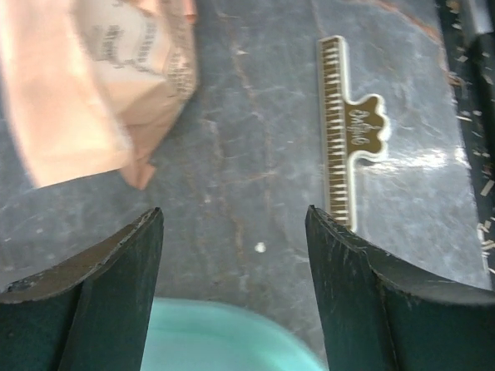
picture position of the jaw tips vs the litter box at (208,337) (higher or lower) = higher
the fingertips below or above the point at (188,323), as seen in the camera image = above
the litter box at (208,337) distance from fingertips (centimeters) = 14.9
